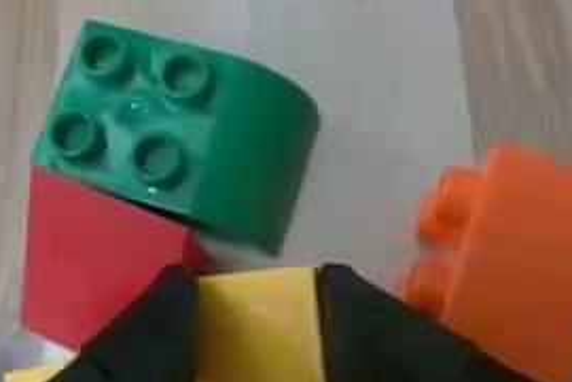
| range to the green block @ (179, 130) | 11.6 centimeters |
| the green block @ (179, 130) long side | 4.6 centimeters |
| estimated width of the green block @ (179, 130) | 2.9 centimeters |
